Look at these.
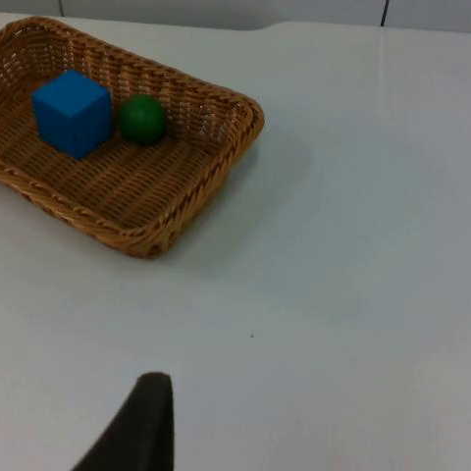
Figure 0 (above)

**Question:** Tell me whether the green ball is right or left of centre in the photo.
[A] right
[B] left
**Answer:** B

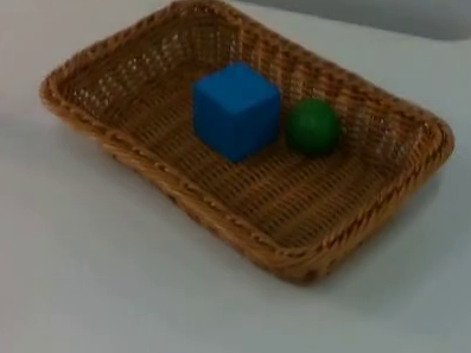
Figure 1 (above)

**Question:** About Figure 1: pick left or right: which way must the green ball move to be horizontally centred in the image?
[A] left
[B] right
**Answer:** A

